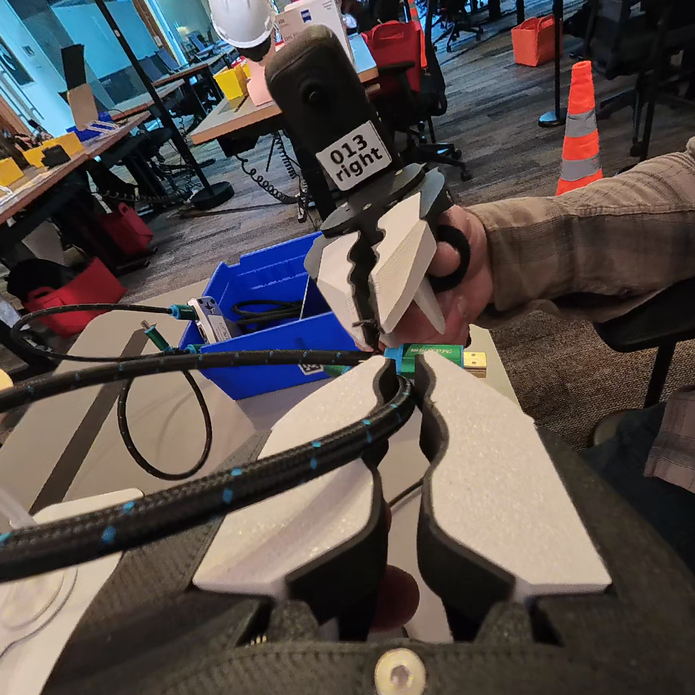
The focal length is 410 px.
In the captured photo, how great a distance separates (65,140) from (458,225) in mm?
3431

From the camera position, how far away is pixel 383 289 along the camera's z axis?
6.70 inches

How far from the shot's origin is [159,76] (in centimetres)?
557.6

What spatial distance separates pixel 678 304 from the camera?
31.1cm

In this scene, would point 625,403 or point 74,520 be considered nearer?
point 74,520

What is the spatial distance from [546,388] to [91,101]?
3.715 meters

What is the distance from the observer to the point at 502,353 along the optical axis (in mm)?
1393

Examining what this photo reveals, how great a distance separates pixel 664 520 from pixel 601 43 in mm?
2674

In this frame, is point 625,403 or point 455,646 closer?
point 455,646

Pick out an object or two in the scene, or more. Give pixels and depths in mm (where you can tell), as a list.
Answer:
- white base plate (45, 618): 417 mm
- blue bin (279, 368)
- small silver box (210, 323): 554 mm
- black braided HDMI cable (231, 477)

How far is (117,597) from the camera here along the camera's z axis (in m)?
0.063

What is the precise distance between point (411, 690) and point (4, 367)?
3.403m

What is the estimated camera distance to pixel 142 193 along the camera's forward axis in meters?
4.311

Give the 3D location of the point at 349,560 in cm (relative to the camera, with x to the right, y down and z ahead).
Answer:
(0.1, 3.6, 6.5)

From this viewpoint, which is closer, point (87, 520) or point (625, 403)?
point (87, 520)

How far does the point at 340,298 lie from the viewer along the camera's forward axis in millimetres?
188

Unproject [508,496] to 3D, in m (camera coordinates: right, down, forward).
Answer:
(0.031, 0.028, 0.071)

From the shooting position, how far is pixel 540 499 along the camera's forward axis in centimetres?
6.9
